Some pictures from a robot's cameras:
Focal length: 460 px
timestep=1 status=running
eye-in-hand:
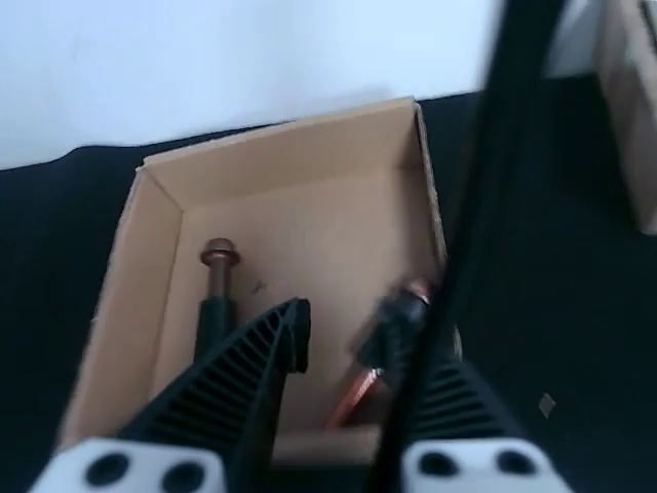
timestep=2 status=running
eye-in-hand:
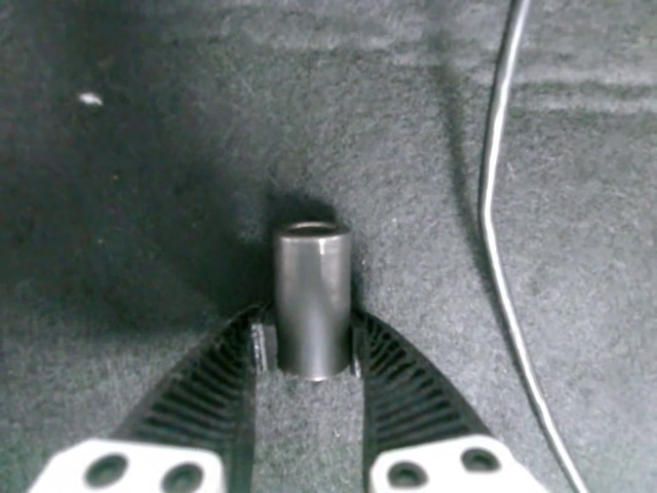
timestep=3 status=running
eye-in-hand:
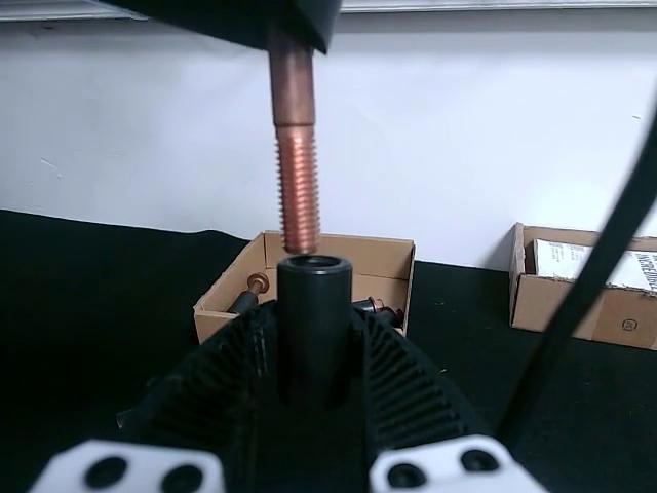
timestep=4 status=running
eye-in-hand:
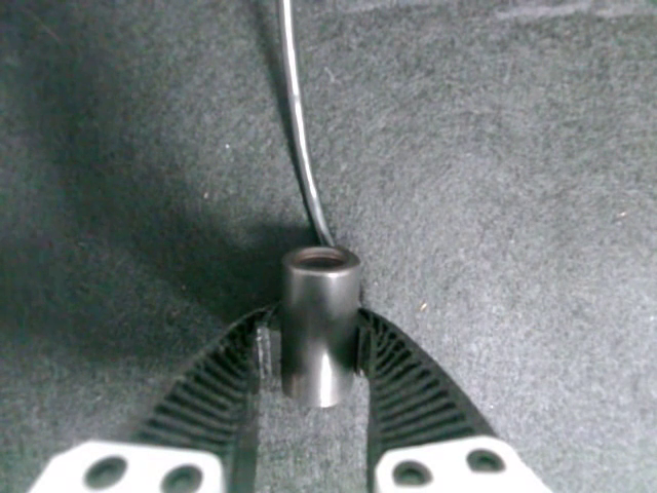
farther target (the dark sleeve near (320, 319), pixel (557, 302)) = pixel (557, 302)
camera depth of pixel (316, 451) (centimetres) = 13.4
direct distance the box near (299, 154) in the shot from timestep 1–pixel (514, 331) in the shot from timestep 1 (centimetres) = 13.4
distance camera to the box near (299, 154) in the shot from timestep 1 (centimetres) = 24.5
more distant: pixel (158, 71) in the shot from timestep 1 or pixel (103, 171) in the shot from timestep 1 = pixel (103, 171) in the shot from timestep 1
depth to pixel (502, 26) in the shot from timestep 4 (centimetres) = 12.1
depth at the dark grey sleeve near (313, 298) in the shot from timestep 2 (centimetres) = 10.8
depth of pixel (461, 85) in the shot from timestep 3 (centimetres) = 41.2
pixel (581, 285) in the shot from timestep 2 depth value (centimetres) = 12.8
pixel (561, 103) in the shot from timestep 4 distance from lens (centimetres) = 12.4
